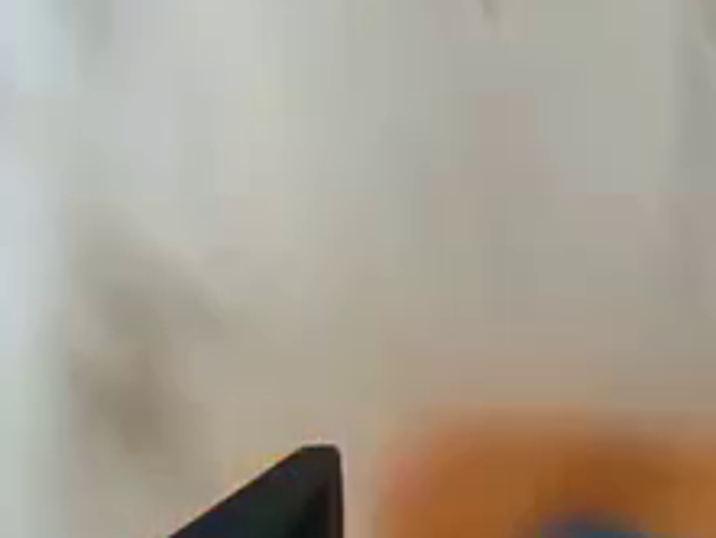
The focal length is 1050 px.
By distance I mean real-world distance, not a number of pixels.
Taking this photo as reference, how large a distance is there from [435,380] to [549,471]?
0.116 ft

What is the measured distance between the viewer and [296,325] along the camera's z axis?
0.239 m

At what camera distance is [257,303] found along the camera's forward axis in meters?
0.238

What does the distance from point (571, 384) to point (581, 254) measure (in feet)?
0.102

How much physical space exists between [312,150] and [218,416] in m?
0.063

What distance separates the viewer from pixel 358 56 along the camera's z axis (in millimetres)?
243

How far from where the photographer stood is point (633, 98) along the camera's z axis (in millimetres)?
251

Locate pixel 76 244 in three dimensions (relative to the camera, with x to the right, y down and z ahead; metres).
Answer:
(-0.061, -0.005, 0.233)

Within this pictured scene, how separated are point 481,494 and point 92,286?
0.100 metres

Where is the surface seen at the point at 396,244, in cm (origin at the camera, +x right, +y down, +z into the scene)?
(0.9, -0.5, 24.3)

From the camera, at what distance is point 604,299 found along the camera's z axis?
24.9 centimetres

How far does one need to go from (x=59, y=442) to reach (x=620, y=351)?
0.428ft

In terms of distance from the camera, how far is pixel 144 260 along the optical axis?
0.235 metres

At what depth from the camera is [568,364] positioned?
0.812 feet

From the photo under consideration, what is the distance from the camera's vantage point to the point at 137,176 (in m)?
0.236

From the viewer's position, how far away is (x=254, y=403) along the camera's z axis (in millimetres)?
237

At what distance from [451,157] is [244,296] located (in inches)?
2.26

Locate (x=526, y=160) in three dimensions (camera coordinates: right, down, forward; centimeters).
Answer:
(4.0, -2.5, 24.7)
